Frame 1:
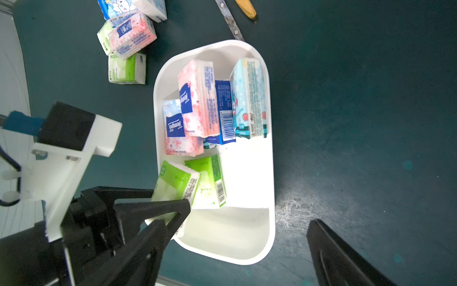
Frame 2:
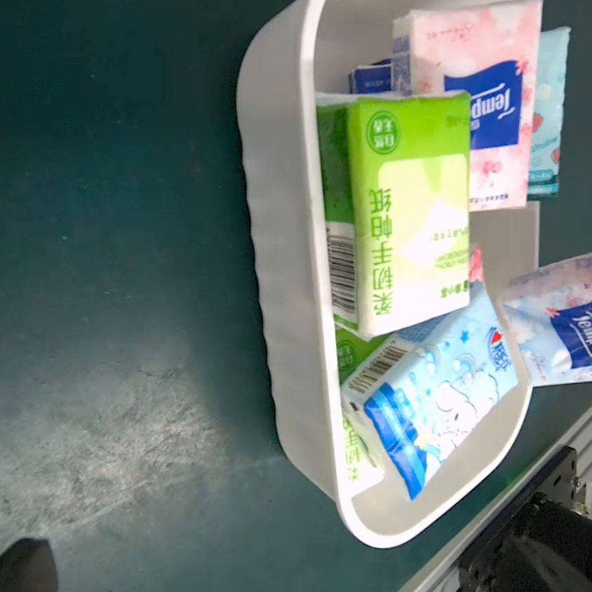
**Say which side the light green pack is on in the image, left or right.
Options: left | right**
right

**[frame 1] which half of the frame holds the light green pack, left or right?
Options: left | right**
left

